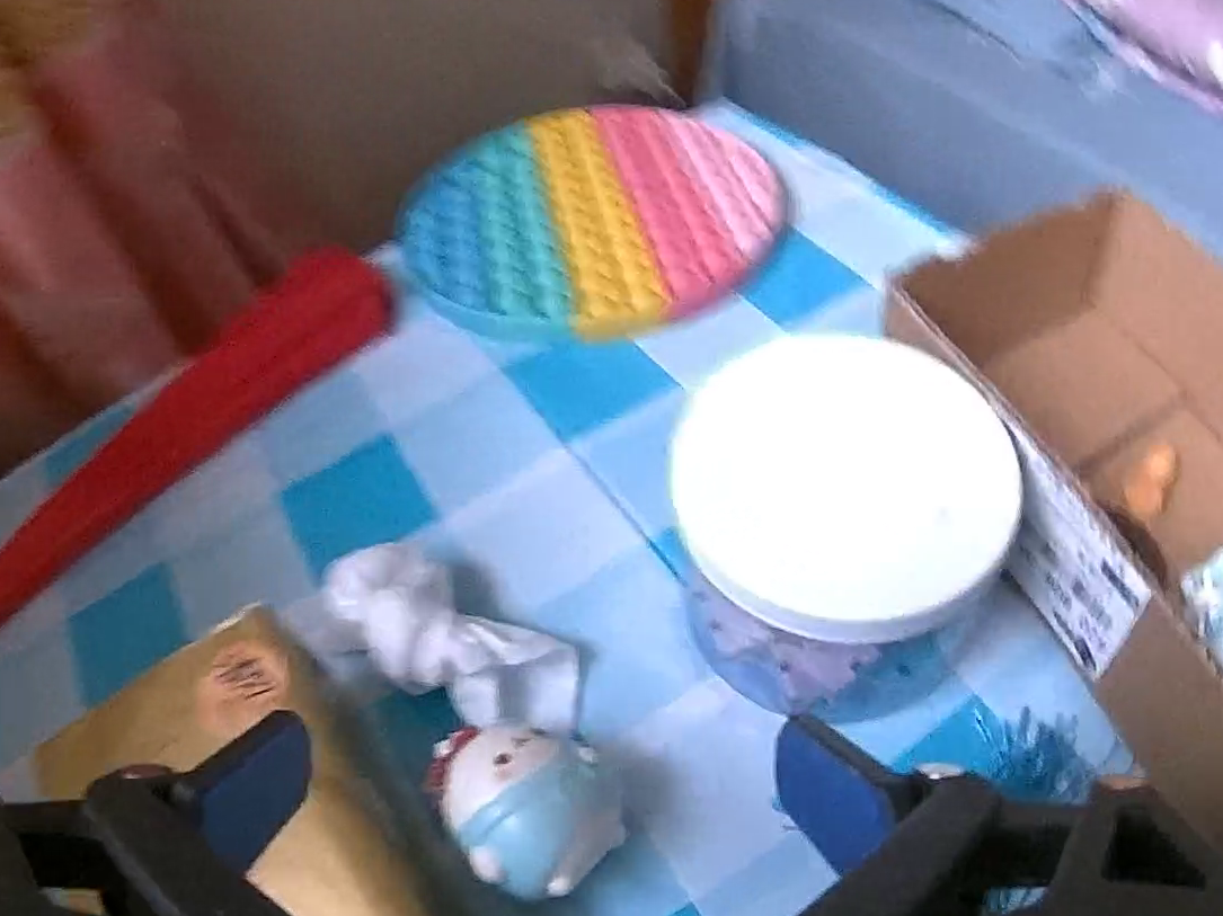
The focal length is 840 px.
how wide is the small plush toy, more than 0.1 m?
no
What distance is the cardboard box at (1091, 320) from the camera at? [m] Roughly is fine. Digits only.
0.31
